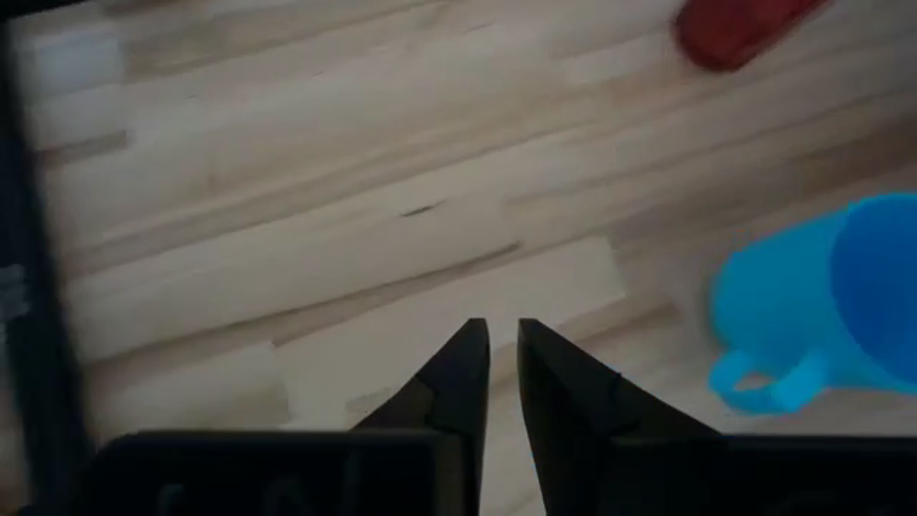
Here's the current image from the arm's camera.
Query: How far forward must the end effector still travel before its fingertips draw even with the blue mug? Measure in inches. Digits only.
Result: 3.6
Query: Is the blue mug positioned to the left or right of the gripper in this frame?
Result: right
